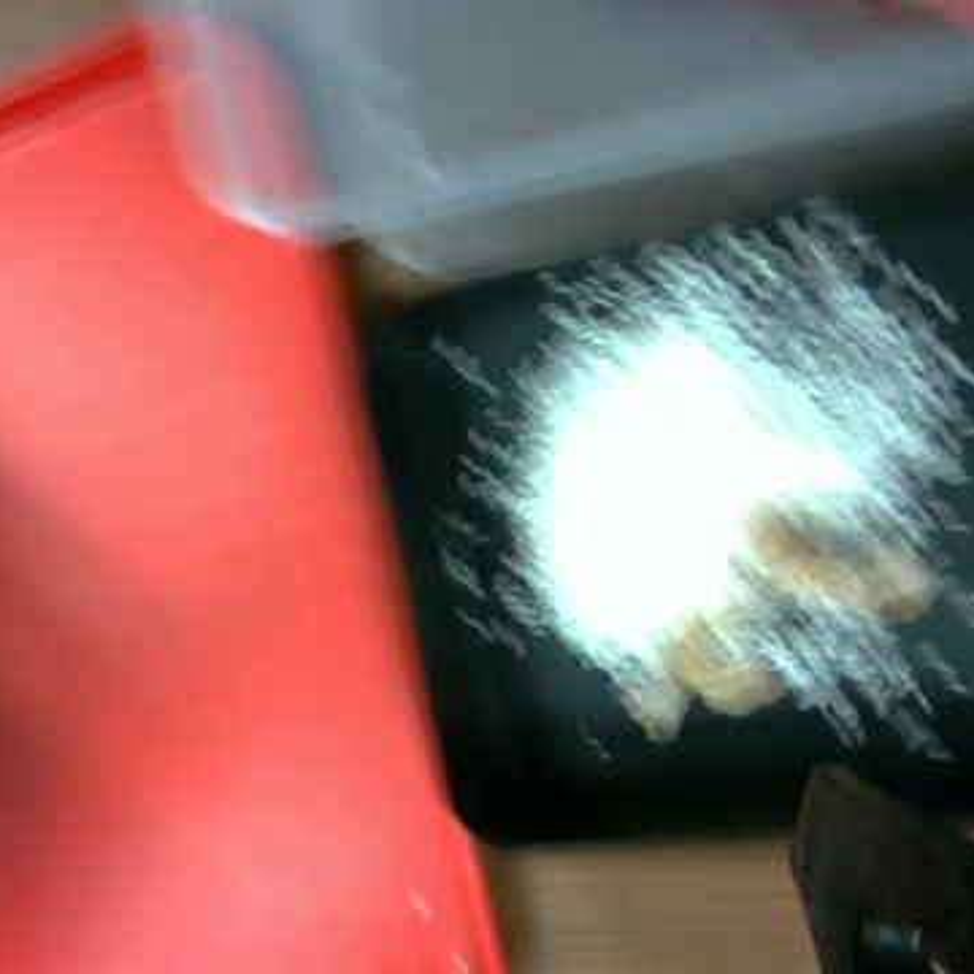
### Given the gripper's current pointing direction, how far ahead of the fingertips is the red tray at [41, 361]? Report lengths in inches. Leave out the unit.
10.9

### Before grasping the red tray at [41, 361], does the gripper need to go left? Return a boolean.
True

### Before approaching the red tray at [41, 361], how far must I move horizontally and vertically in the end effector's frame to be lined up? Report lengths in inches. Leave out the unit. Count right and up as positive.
[-5.4, -1.3]

